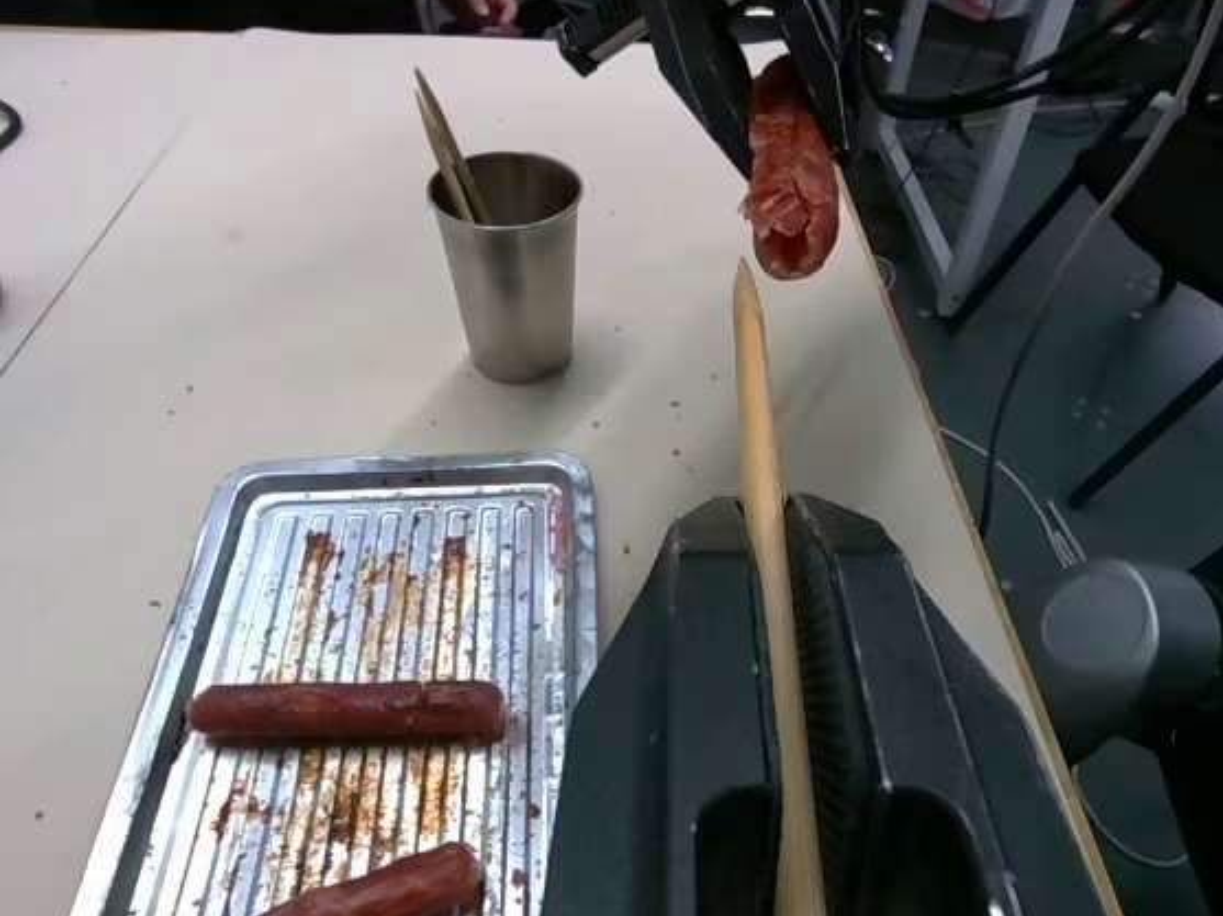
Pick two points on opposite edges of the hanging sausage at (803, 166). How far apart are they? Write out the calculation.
Physical size ≈ 1.7 cm
Edges: (752, 166), (835, 166)
Apparent size = 835 - 752 = 83 px
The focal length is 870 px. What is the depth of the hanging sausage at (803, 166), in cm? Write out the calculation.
Depth = focal length * physical size / apparent size = 870 * 1.7 / 83 = 17.8 cm
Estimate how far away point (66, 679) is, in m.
0.269
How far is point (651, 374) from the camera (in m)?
0.395
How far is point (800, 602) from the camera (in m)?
0.082
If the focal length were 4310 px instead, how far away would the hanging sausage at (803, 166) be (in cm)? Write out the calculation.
Depth = focal length * physical size / apparent size = 4310 * 1.7 / 83 = 88.3 cm
